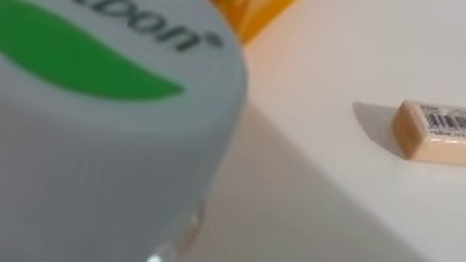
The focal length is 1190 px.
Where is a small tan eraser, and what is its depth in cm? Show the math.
Location: (433, 133)
Edge pixels: (438, 161), (445, 109)
Size in pixels = sqrt((445 - 438)^2 + (161 - 109)^2) = 52 px
Real size ≈ 2.0 cm
Depth = focal length * real size / size in pixels = 1190 * 2.0 / 52 = 45.8 cm
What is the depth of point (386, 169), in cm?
42.3
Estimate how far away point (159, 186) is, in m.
0.105
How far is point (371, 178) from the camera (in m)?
0.416
